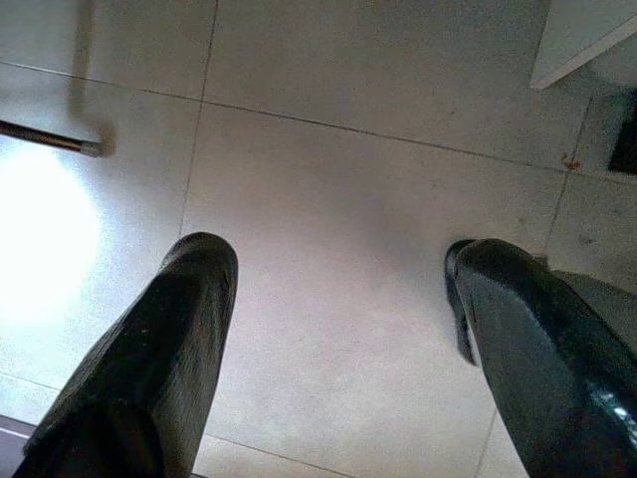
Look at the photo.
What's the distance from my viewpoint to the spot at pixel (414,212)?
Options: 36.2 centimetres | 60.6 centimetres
60.6 centimetres
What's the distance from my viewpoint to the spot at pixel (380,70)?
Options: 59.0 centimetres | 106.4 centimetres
59.0 centimetres
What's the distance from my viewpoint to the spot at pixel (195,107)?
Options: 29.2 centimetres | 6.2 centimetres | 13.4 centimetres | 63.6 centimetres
63.6 centimetres
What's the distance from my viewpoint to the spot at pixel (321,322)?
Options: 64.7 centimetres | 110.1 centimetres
64.7 centimetres
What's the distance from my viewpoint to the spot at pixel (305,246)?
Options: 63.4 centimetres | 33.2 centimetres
63.4 centimetres
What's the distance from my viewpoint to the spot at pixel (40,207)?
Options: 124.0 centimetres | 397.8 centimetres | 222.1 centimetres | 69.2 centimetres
69.2 centimetres
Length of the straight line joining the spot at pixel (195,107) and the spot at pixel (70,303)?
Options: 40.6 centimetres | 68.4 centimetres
40.6 centimetres
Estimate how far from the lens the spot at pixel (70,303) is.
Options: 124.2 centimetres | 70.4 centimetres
70.4 centimetres
